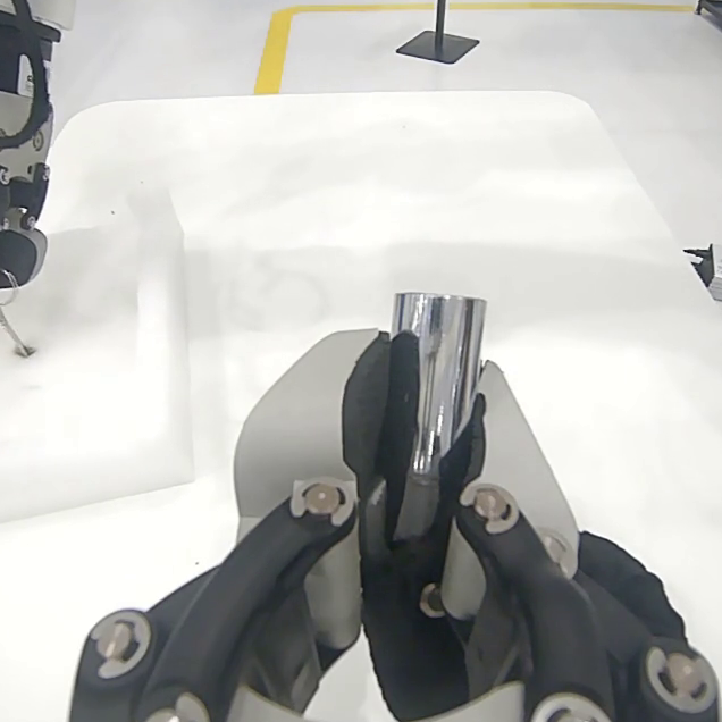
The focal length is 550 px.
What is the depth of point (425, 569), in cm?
11.1
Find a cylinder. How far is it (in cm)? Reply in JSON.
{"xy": [446, 326], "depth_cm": 11.0}
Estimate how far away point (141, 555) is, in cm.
29.3
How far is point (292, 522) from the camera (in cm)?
8.8
